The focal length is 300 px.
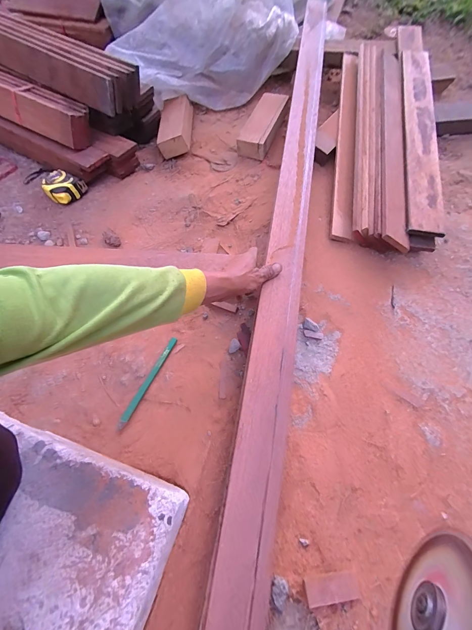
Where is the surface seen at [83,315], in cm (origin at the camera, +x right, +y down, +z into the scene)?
(-13.4, 0.1, 26.3)

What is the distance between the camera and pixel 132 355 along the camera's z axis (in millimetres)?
522

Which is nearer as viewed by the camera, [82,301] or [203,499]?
[82,301]

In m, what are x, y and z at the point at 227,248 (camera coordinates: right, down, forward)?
(-0.019, -0.141, 0.628)

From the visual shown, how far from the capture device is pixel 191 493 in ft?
1.329

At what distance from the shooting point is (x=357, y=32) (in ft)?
3.663

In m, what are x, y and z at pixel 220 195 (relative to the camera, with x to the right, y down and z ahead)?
(-0.037, -0.276, 0.693)

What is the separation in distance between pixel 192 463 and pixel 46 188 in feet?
2.089

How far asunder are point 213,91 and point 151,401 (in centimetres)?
84.1

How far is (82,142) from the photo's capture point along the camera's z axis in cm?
64.1

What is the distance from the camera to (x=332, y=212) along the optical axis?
66.0cm

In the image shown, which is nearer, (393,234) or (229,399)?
(229,399)

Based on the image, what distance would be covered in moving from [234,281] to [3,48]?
0.794 meters

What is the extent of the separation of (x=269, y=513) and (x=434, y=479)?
24.7 centimetres

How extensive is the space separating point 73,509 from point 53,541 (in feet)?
0.103

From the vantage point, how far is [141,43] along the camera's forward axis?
0.750m

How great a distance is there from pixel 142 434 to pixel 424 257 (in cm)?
62.4

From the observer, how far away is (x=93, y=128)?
675mm

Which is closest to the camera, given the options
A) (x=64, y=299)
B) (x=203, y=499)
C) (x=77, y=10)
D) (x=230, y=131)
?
(x=64, y=299)

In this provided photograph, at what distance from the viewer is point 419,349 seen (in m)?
0.505

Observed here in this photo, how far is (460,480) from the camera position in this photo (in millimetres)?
423

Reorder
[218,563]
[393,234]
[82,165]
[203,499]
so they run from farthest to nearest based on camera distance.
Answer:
[82,165] → [393,234] → [203,499] → [218,563]

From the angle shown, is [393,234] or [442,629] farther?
[393,234]
